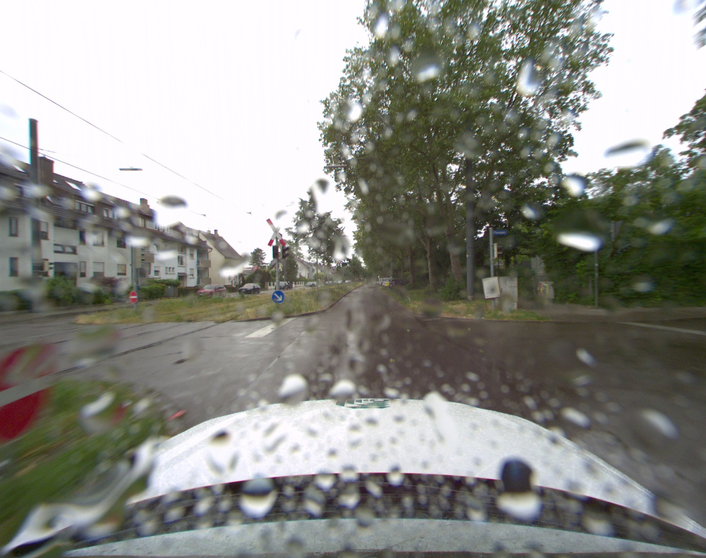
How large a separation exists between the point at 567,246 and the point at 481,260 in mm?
9619

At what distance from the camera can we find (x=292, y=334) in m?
14.4

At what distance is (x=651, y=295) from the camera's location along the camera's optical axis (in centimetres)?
1306

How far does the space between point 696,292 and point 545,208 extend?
910cm

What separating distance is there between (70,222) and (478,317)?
3314 cm

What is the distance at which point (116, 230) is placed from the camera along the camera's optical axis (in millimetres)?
31318

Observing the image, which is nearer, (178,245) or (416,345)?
(416,345)

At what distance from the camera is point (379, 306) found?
19727 millimetres

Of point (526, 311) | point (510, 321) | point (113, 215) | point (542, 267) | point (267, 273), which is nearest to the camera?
point (510, 321)

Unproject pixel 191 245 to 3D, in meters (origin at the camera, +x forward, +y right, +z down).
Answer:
(45.70, -22.62, -4.64)

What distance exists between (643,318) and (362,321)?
9.91 m

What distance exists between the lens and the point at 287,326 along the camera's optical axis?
14.4 m

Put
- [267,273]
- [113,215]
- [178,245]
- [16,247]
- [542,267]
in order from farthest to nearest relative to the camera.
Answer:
[178,245] > [113,215] > [16,247] > [542,267] > [267,273]

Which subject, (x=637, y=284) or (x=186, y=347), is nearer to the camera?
(x=186, y=347)

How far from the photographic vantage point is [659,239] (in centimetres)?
1229

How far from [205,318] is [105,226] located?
2318cm

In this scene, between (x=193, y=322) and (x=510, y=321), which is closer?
(x=510, y=321)

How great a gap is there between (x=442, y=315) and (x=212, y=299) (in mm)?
16693

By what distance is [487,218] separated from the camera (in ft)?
73.6

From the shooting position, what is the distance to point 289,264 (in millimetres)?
14503

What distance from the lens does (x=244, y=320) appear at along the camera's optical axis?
12983 mm

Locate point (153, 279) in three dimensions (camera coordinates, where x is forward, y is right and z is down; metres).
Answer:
(37.39, -22.90, 0.10)

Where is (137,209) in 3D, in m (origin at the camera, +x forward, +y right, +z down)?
(42.36, -28.07, -8.96)
